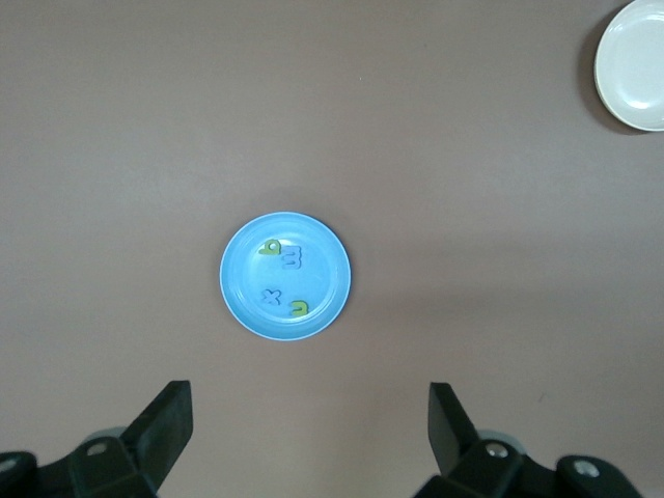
- What distance is the blue plate at pixel 240,300 from the camera at?
- It's 632 millimeters away.
- distance from the surface at 617,426 to the blue plate at pixel 240,300?
- Just about 675 millimeters.
- Along the viewing direction, how far away is the surface at 364,99?
- Estimated at 616 millimeters.
- How far away from the viewer does the surface at 466,399 sit?
- The camera is 670 millimeters from the surface at 466,399.
